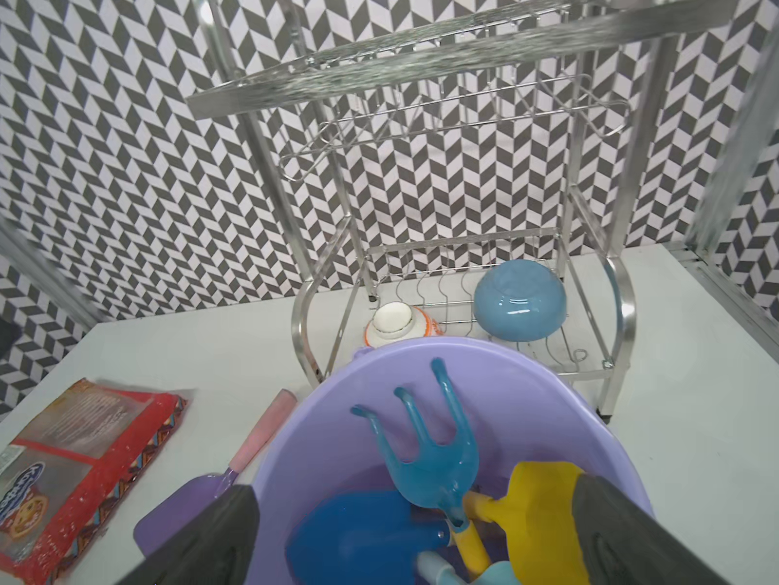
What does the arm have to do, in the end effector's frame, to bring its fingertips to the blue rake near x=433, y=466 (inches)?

In the gripper's frame, the offset from the fingertips to the blue rake near x=433, y=466 is 1.1 inches to the right, 4.9 inches down and 4.3 inches forward.

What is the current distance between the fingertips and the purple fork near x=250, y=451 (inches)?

About 14.5 inches straight-line.

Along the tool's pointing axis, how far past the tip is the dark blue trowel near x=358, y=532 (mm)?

76 millimeters along the approach axis.

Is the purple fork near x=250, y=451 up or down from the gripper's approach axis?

To aim directly at the purple fork near x=250, y=451, the end effector must shift, in its own frame, down.

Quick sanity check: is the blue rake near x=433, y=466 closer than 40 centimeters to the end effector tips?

yes

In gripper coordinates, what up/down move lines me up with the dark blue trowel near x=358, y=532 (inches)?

Move 5.8 inches down.

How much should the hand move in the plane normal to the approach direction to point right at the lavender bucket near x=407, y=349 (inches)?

The gripper should go 0.4 inches to the right and 1.8 inches down.

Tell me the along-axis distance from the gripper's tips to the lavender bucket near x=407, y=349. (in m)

Roughly 0.138 meters.

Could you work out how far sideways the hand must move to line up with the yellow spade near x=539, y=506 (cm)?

Probably 9.6 centimeters to the right.

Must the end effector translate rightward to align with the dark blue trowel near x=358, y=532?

no

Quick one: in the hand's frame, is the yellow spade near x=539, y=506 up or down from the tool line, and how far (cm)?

The TCP, moving up or down in the gripper's own frame to center on the yellow spade near x=539, y=506, needs to go 12.1 centimeters down.

